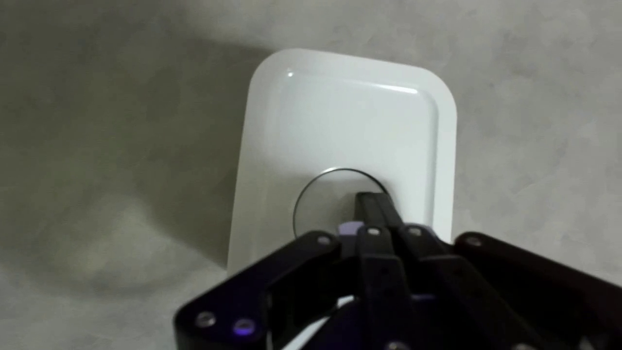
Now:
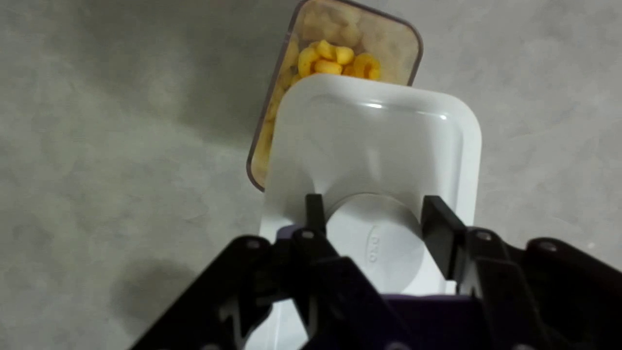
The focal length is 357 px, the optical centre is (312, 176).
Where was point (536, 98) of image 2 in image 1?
[526, 142]
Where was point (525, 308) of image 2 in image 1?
on the gripper
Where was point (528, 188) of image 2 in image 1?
[554, 245]
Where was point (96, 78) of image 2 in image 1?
out of view
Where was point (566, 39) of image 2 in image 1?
[534, 75]
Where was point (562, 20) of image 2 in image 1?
[523, 57]
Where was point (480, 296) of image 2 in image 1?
on the gripper
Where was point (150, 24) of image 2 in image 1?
[34, 157]
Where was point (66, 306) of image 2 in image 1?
out of view
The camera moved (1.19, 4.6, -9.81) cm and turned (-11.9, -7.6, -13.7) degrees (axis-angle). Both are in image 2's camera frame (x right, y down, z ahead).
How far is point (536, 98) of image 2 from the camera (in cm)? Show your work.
Same point in image 1: (526, 142)
Lens distortion: small
Corrected for the turn = (526, 142) rotated by (11.9, 7.6, 13.7) degrees = (615, 124)
Disparity in x = 615 − 536 = 79 px
Pixels from centre = 615 − 312 = 303 px
Depth = (focal length × move right − pixels from centre × move ahead) / disparity = (357 × 1.19 − 303 × (-9.81)) / 79 = (424.83 − (-2972.43)) / 79 = 3397.26 / 79 = 43.0 cm
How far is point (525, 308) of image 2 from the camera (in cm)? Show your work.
Same point in image 1: it moves with the camera, so can't triangulate
Depth ≈ 8.2 cm
